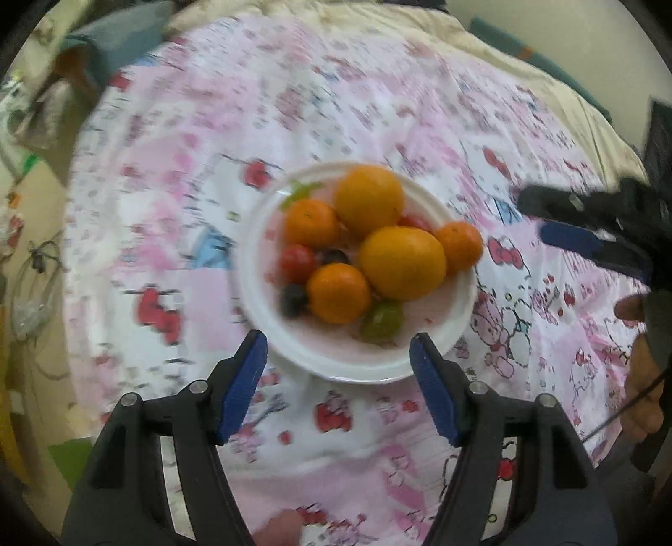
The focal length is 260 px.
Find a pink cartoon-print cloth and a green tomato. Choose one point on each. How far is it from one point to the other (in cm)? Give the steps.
Pink cartoon-print cloth: at (234, 105), depth ≈ 27.1 cm
Green tomato: at (383, 319), depth ≈ 18.0 cm
Difference in the image plane ≈ 30.3 cm
Depth difference = 27.1 - 18.0 = 9.1 cm
Distance = sqrt(difference in the image plane^2 + depth difference^2) = sqrt(30.3^2 + 9.1^2) = 31.6 cm
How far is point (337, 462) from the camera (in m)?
0.145
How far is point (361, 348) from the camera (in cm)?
18.4
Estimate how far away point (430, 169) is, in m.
0.276
